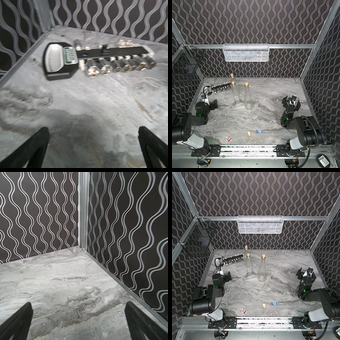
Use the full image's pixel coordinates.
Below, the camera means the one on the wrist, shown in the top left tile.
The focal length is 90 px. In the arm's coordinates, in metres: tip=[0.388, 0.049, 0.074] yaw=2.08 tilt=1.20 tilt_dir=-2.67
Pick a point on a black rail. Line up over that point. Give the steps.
Black rail: at (122, 52)
Where the gripper would land: (90, 145)
Offset right in the picture ≈ 0.087 m
Offset up in the picture ≈ 0.218 m
Picture right, in the arm's axes = (cos(yaw), sin(yaw)) = (cos(2.08), sin(2.08)) = (-0.487, 0.873)
Picture up, in the arm's axes = (-sin(yaw), cos(yaw)) = (-0.873, -0.487)
Move = offset right · picture right + offset up · picture up = 0.087 · (-0.487, 0.873) + 0.218 · (-0.873, -0.487) = (-0.233, -0.030) m
Target = tip + move = (0.388, 0.049) + (-0.233, -0.030) = (0.155, 0.019) m
Distance to move = √((-0.233)² + (-0.030)²) = 0.235 m
Already lined up (within 0.02 m)? 0.235 ≥ 0.02, so no
